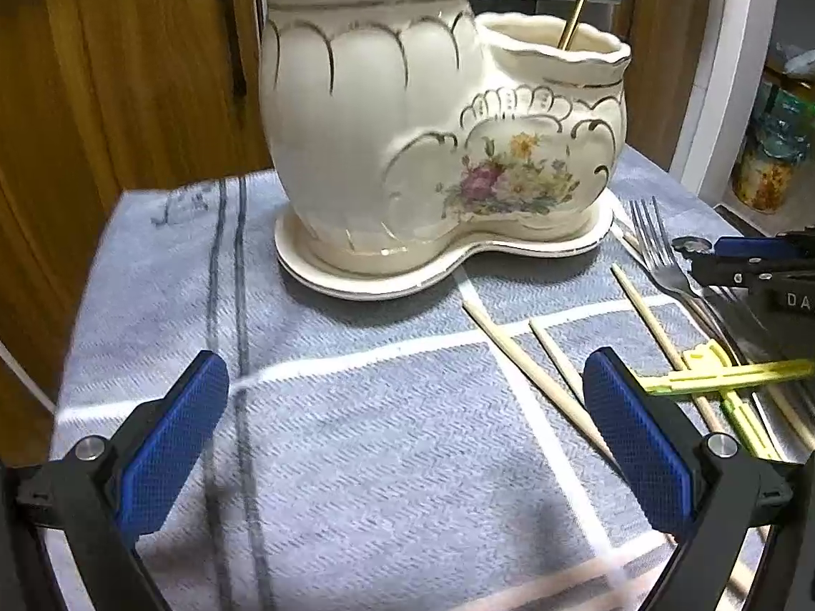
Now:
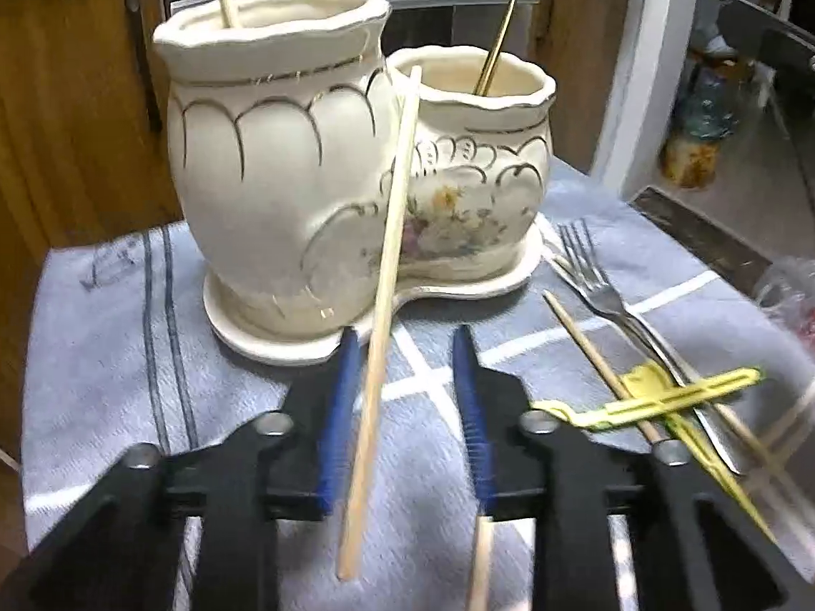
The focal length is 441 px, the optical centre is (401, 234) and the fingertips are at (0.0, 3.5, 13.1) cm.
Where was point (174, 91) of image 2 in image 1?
[271, 17]
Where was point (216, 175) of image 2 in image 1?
[306, 88]
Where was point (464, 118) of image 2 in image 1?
[543, 69]
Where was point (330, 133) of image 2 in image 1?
[416, 60]
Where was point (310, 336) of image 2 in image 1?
[379, 275]
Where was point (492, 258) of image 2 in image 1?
[564, 218]
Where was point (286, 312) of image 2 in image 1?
[358, 248]
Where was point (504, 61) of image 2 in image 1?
[582, 32]
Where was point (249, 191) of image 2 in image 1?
[337, 105]
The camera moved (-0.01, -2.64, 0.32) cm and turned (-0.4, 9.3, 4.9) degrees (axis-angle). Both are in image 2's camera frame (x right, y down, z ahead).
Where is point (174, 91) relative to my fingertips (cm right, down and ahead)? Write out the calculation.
Match in image 1: (271, 17)
Lens distortion: too large to triangulate
Depth ≈ 12.7 cm
Right of the camera ≈ -7.5 cm
Down from the camera ≈ -4.8 cm
Offset = (right, down, depth) - fingertips = (-7.5, -4.8, 12.7) - (0.0, 3.5, 13.1) = (-7.5, -8.3, -0.4) cm
Between the fingers? no
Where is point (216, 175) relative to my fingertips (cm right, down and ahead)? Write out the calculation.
Match in image 1: (306, 88)
Lens distortion: small
Without the rotation = (306, 88) rotated by (0.4, -9.3, -4.9) degrees = (214, 89)
Disparity in y = 89 - 175 = -86 px
Pixels from centre = 89 - 234 = -145 px
Depth = (focal length · move down - pixels from centre · move ahead) / disparity = (441 · (-2.64) - (-145) · 0.32) / (-86) = (-1164.24 - (-46.4)) / (-86) = -1117.84 / (-86) = 13.0 cm
Right of the camera ≈ -5.8 cm
Down from the camera ≈ -1.9 cm
Offset = (right, down, depth) - fingertips = (-5.8, -1.9, 13.0) - (0.0, 3.5, 13.1) = (-5.8, -5.4, -0.1) cm
Between the fingers? no
